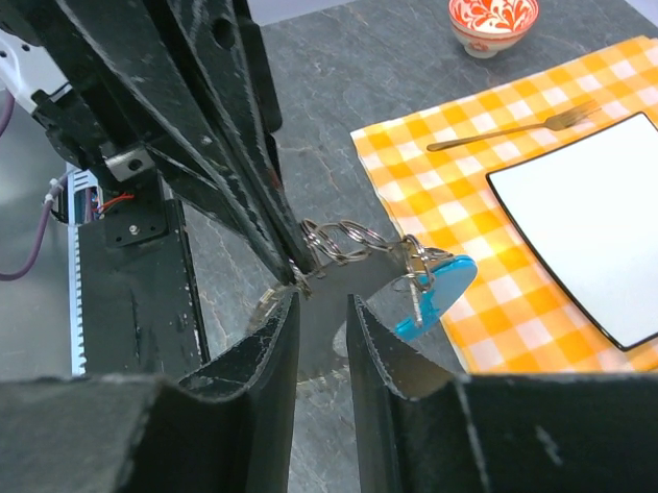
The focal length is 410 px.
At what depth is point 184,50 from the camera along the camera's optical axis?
12.7 cm

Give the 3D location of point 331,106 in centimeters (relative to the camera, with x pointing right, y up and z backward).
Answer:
(0.3, 18.8, -54.9)

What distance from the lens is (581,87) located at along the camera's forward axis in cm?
52.4

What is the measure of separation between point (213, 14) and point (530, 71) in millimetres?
553

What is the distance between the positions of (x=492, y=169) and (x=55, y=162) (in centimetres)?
55.9

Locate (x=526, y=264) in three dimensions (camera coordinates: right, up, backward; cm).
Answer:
(20.1, -1.8, -41.3)

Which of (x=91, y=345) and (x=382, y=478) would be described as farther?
(x=91, y=345)

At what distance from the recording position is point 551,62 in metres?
0.559

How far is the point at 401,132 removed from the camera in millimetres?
509

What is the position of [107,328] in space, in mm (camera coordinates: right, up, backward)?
(-228, -85, -417)

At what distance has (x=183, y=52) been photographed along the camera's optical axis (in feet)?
0.419

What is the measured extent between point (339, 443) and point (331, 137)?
0.356 metres

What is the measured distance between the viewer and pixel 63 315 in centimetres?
43.1

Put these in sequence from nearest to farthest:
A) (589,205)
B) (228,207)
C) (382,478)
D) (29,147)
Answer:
(382,478) < (228,207) < (589,205) < (29,147)

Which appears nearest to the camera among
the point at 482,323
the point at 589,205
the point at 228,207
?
the point at 228,207

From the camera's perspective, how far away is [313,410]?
14.49 inches

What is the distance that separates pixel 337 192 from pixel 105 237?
0.893ft

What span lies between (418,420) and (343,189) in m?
0.445

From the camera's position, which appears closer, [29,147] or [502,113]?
[502,113]

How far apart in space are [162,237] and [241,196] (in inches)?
14.66

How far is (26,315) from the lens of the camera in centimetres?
43.4

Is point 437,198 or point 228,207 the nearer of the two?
point 228,207

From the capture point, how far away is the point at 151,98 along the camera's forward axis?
0.122 metres
